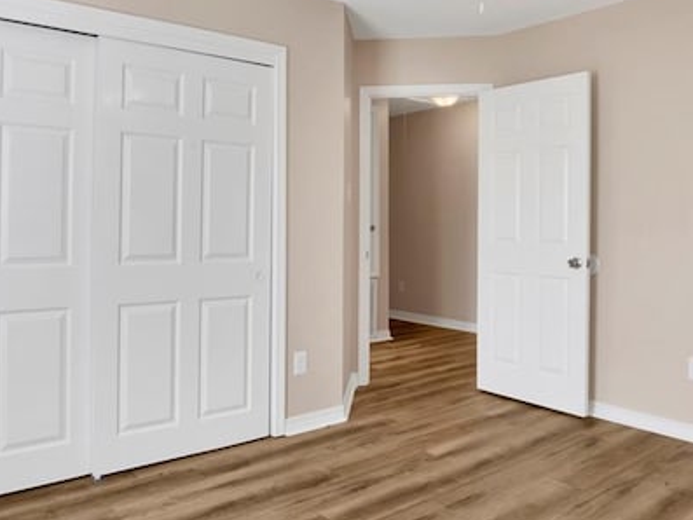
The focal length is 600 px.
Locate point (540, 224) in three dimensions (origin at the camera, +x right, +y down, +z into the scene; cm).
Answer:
(121, -23, 386)

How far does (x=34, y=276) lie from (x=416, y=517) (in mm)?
1877

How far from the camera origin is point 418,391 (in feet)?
13.8

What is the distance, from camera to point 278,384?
3.27m

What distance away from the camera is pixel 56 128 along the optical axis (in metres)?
2.52

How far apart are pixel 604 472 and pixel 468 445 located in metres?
0.64

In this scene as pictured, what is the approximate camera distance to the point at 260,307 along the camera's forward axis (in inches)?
126

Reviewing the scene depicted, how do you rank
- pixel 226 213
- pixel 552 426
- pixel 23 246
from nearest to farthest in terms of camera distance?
1. pixel 23 246
2. pixel 226 213
3. pixel 552 426

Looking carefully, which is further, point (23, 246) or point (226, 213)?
point (226, 213)

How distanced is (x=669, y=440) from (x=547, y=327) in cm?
86

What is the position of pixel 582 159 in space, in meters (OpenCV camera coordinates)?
(1.38, -0.60, 3.63)

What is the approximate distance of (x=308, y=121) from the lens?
3.33m

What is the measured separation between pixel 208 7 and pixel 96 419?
2055 millimetres

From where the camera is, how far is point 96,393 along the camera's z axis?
8.79 ft

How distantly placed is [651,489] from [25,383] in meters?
2.78

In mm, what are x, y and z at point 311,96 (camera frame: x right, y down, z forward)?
(-200, -922, 3333)

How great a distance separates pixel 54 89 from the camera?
8.24 ft

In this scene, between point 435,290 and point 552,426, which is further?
point 435,290

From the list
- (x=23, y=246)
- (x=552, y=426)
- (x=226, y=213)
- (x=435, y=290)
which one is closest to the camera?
(x=23, y=246)

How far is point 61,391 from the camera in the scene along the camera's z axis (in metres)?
2.62

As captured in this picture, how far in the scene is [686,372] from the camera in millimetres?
3446

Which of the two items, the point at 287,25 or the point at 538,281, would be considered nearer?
the point at 287,25

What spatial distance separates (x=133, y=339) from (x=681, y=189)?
300 centimetres
